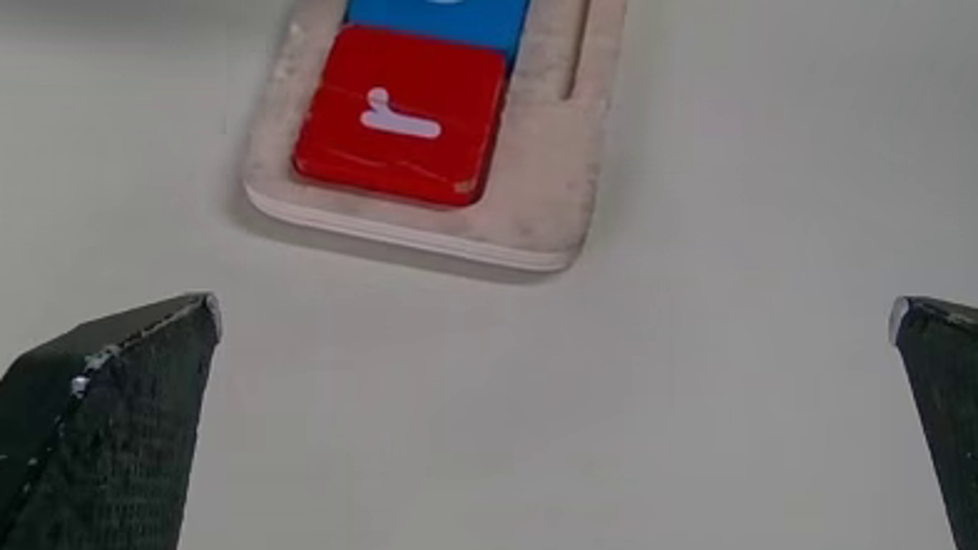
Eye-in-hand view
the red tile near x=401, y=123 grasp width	3 cm
